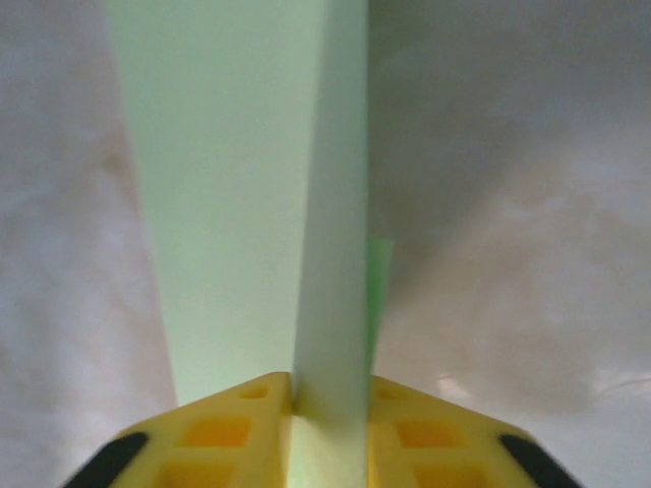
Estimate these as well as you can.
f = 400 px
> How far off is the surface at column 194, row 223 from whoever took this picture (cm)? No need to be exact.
Depth: 13 cm.
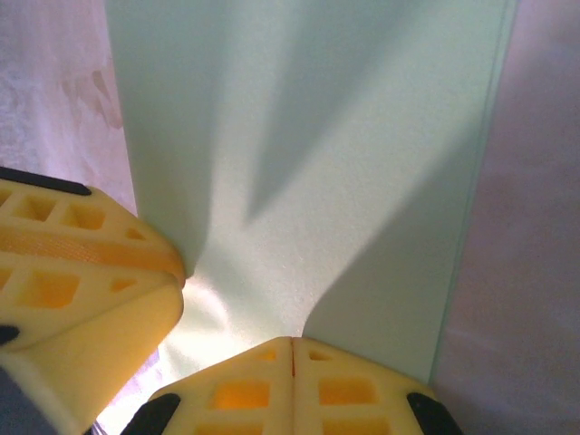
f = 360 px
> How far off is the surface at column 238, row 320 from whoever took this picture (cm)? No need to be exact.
Depth: 11 cm.
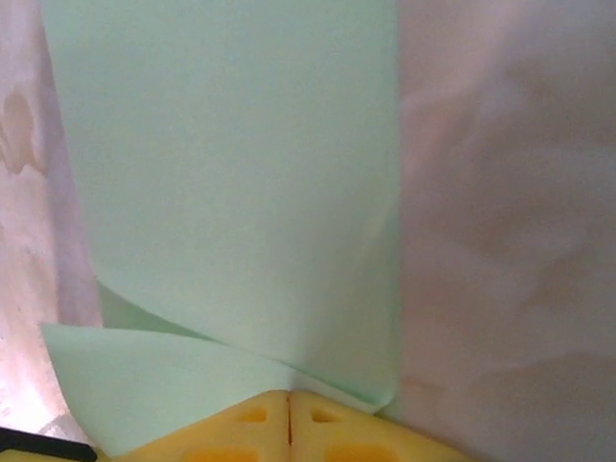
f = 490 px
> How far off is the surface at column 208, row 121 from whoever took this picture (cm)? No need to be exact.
Depth: 9 cm.
